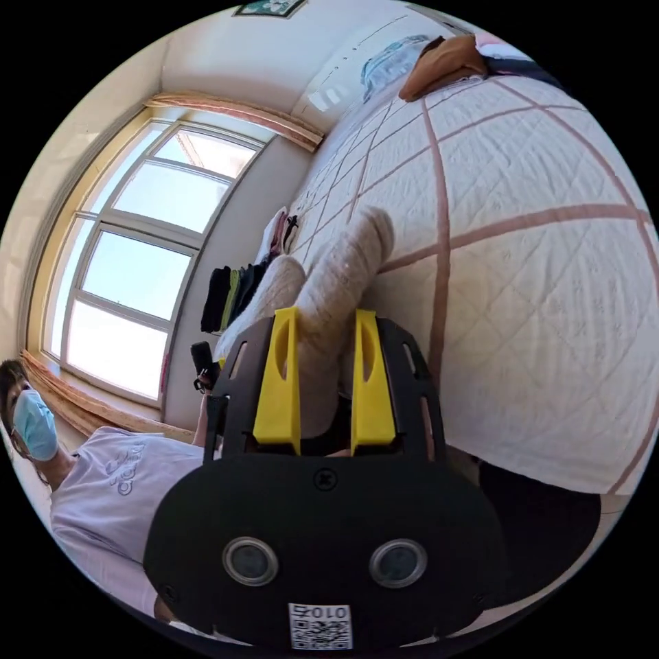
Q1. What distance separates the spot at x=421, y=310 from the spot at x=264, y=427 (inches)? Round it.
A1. 6 inches

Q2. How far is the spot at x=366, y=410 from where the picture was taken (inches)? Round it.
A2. 3 inches

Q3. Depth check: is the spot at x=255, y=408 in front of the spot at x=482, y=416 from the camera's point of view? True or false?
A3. true

